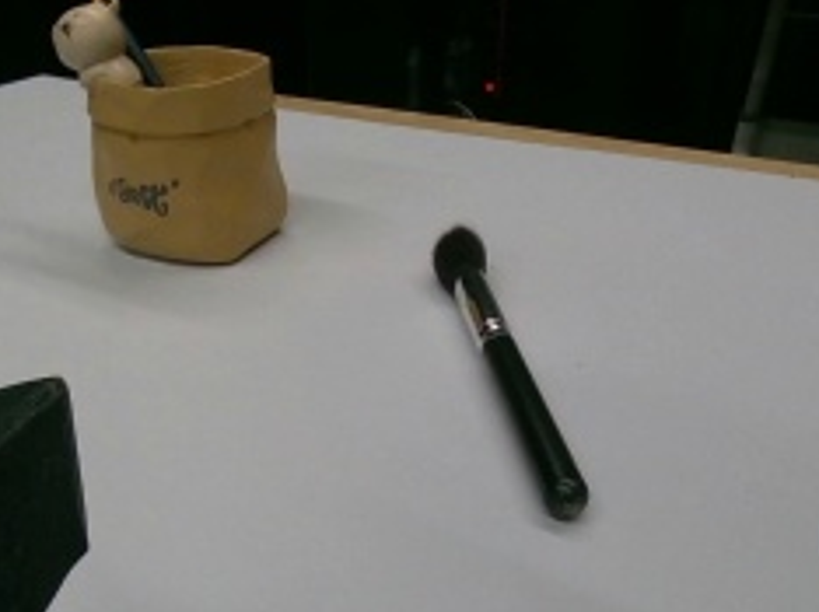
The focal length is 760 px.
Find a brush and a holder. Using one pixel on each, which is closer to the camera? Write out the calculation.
Brush: at (512, 379), depth ~ 22.8 cm
Holder: at (183, 155), depth ~ 30.3 cm
Comparison: 22.8 < 30.3
Closer: brush
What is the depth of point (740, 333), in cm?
26.6
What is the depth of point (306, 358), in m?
0.264
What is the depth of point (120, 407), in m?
0.244
